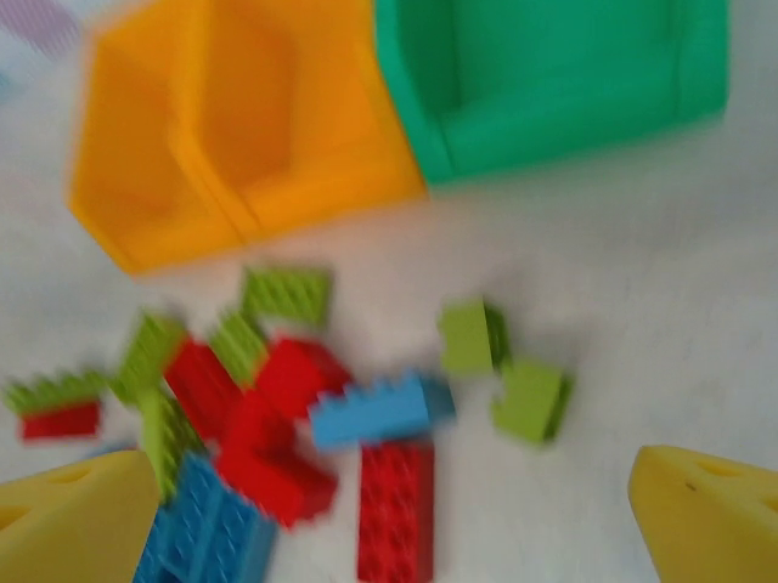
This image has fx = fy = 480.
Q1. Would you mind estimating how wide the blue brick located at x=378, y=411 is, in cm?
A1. 2.6 cm

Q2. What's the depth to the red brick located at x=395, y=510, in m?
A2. 0.215 m

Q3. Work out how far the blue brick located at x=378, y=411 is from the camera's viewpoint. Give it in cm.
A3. 21.7 cm

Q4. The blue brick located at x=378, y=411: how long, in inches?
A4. 2.8 in

